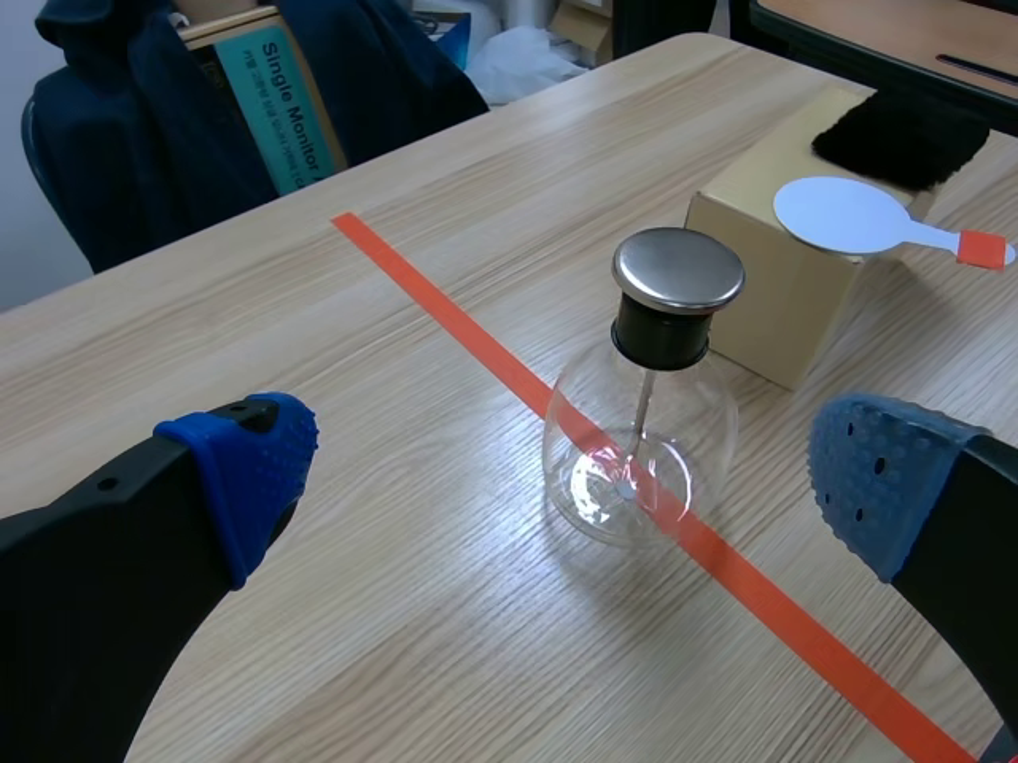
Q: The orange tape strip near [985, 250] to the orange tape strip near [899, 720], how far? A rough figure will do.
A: 23 centimetres
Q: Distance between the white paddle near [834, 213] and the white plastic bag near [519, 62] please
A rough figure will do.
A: 192 centimetres
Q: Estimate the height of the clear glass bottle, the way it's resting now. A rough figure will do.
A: 15 centimetres
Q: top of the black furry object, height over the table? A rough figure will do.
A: 11 centimetres
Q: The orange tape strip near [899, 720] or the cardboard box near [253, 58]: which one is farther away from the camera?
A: the cardboard box
